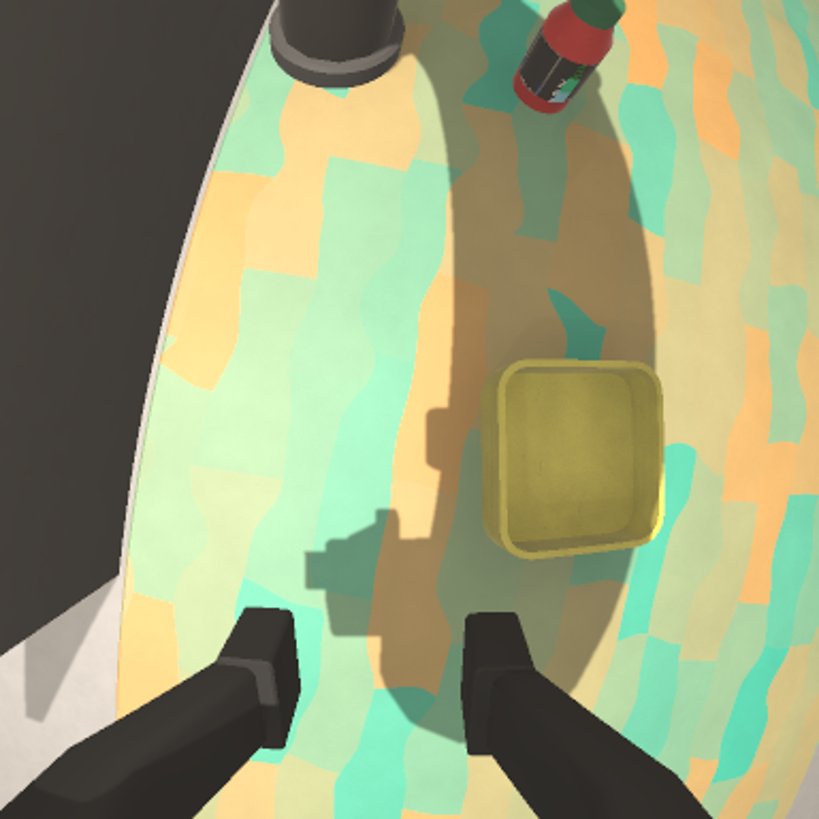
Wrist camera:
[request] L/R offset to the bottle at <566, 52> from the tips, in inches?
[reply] Right by 3.8in.
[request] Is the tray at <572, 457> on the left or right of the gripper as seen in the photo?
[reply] Right.
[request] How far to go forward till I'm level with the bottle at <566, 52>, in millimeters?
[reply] 208mm.
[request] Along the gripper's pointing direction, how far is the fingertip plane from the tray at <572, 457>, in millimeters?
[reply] 217mm.
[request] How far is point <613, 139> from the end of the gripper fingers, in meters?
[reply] 0.371m.
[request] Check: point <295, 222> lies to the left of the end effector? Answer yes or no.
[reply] Yes.
